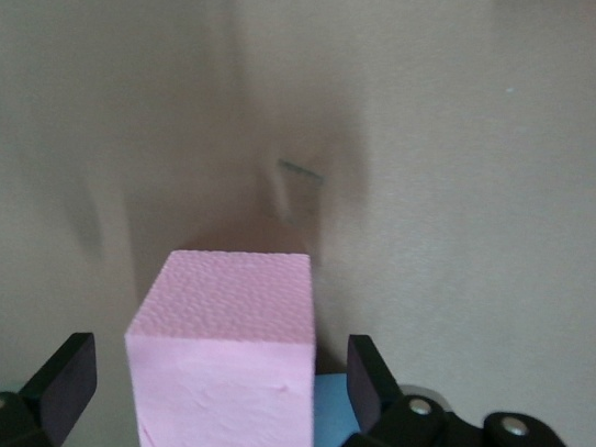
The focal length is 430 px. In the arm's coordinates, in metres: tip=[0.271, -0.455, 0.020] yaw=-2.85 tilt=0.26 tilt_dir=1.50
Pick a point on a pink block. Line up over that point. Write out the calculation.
Pink block: pixel (222, 364)
Where the gripper would land: (221, 358)
Gap right in the image ≈ 0.006 m
Gap up in the image ≈ 0.023 m
Image right, in the arm's axes = (cos(yaw), sin(yaw)) = (cos(-2.85), sin(-2.85)) = (-0.958, -0.287)
Image up, in the arm's axes = (-sin(yaw), cos(yaw)) = (0.287, -0.958)
Move = gap right * image right + gap up * image up = 0.006 * (-0.958, -0.287) + 0.023 * (0.287, -0.958) = (0.001, -0.024) m
Target = tip + move = (0.271, -0.455) + (0.001, -0.024) = (0.272, -0.479) m
Length of the move = sqrt(0.001^2 + (-0.024)^2) = 0.024 m
Already lined up (within 0.02 m)? 0.024 >= 0.02, so no
